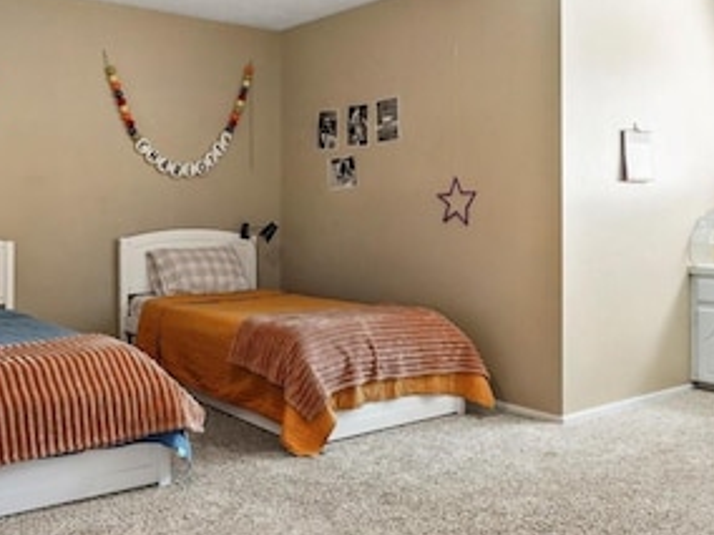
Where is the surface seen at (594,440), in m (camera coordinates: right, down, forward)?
(1.09, 0.79, 3.92)

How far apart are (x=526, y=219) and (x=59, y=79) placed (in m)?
2.91

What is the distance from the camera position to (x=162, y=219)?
5.26 meters

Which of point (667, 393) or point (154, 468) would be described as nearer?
point (154, 468)

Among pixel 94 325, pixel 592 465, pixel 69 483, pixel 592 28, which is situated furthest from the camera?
pixel 94 325

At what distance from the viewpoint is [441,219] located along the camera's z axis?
4.72 meters

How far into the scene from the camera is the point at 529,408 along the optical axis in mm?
4313

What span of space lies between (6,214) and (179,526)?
262cm

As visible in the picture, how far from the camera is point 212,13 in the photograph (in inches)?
208

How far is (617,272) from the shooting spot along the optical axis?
4.44 meters

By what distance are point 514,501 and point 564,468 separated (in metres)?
0.48

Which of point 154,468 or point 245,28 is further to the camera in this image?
point 245,28

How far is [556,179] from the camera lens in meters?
4.10

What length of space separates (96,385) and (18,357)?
30cm

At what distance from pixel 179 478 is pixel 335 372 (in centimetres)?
86

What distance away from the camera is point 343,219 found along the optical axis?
5.39m

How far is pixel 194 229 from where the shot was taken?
17.8 ft

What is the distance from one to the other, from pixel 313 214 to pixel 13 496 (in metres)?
3.16

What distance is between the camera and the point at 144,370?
3077 mm

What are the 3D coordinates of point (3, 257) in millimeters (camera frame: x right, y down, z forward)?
(-2052, -61, 4513)

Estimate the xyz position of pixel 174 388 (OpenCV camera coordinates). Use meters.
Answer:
(-0.71, 0.46, 3.10)

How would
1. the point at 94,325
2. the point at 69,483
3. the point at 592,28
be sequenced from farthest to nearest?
1. the point at 94,325
2. the point at 592,28
3. the point at 69,483

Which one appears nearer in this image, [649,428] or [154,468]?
[154,468]
